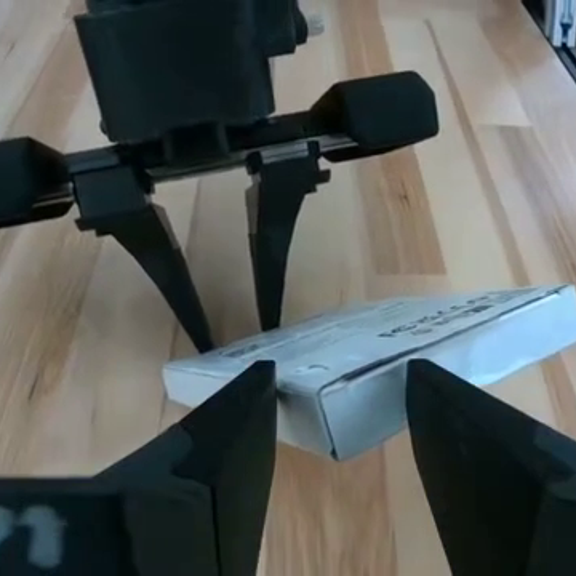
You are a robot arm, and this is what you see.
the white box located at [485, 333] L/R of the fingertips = right
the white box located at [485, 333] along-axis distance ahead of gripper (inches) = 0.6
